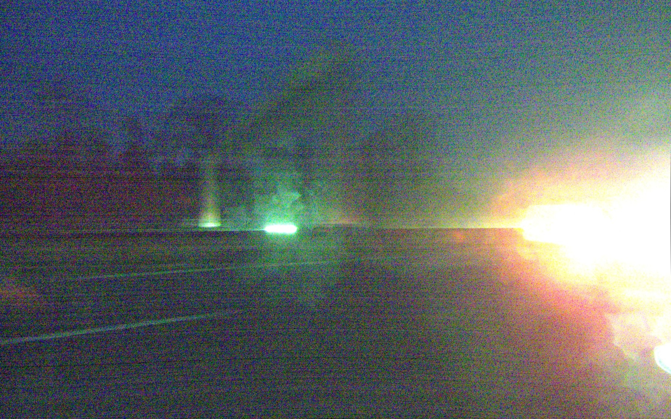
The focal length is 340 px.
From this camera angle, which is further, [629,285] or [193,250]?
[193,250]

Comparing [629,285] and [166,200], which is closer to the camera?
[629,285]

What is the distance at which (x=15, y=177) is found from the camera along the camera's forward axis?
34.5 m

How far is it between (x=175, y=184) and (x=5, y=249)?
36096mm

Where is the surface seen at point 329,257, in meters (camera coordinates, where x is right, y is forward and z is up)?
(-0.28, 10.62, -1.35)

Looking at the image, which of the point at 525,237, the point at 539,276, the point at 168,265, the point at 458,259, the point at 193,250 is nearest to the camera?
the point at 539,276

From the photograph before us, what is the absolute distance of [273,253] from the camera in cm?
1017

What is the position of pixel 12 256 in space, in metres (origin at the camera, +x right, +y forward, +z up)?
(-7.06, 7.46, -0.92)

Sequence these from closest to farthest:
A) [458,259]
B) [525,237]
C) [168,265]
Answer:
[168,265]
[458,259]
[525,237]

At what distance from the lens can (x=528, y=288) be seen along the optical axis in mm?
6873

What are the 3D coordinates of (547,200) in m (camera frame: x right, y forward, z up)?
(7.57, 12.42, 0.38)

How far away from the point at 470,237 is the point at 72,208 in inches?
1814

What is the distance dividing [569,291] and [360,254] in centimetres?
613

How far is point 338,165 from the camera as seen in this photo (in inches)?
518

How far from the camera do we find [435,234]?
14089 millimetres

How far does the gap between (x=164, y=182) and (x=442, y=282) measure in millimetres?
40491

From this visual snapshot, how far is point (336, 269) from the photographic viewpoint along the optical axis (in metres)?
8.73

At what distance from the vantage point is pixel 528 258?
1139cm

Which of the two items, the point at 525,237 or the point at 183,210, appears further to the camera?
the point at 183,210

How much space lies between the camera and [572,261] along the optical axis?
737cm

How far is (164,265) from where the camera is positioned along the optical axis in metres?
8.63

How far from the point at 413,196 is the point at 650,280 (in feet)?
204

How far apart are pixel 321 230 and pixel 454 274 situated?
506 centimetres
